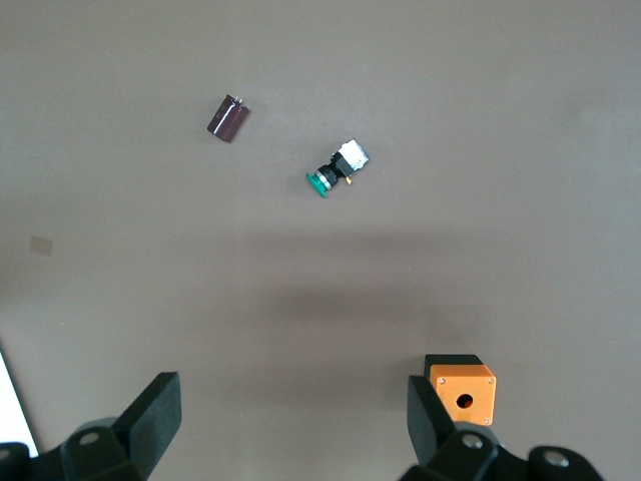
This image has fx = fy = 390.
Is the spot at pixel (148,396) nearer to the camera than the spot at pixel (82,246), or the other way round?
The spot at pixel (148,396) is nearer.

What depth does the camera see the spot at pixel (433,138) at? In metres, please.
0.504 m, roughly.

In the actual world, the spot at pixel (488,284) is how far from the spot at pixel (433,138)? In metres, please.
About 0.215 m.

